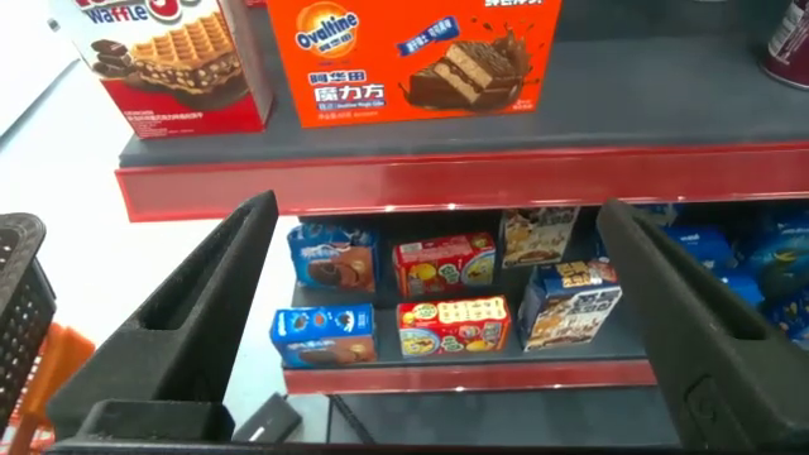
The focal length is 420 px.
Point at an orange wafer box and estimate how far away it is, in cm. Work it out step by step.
Position in the image: (417, 57)
Edges: (283, 63), (546, 63)
Size in pixels = 546 − 283 = 263 px
Actual size ≈ 17.2 cm
Depth = focal length × actual size ÷ size in pixels = 420 × 17.2 ÷ 263 = 27.5 cm
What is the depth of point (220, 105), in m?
0.289
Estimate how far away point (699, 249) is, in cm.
62.2
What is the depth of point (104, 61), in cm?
26.3
